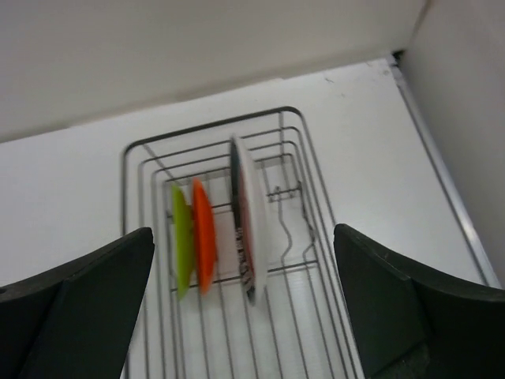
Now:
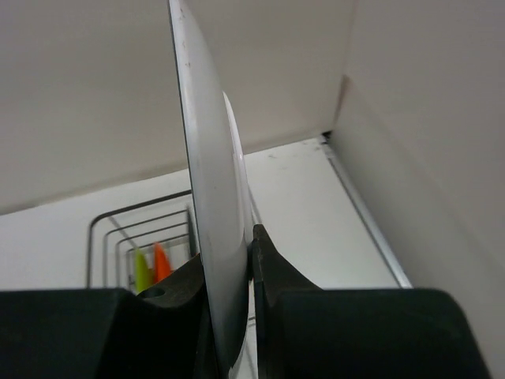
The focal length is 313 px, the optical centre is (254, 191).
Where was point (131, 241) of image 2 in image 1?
[168, 171]
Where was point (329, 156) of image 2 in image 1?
[399, 83]
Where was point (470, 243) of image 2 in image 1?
out of view
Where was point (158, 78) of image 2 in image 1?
out of view
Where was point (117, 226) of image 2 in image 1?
[152, 155]
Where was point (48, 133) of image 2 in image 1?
[72, 42]
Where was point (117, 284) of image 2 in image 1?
[154, 216]
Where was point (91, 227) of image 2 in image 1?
[125, 154]
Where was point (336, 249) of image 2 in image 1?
[399, 195]
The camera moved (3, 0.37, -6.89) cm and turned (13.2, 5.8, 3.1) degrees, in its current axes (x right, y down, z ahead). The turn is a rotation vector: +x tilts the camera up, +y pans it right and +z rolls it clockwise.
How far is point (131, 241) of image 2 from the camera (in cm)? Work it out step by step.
Match in image 1: (168, 171)
Lens distortion: small
With the camera's turn undone = (168, 171) rotated by (-13.2, -5.8, -3.1) degrees = (132, 250)
Shift in y = 250 - 241 = 9 px, too small to triangulate
Depth by eye: about 56.9 cm
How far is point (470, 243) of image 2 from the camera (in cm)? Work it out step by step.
Match in image 1: out of view, so can't triangulate
Depth by eye: about 38.9 cm
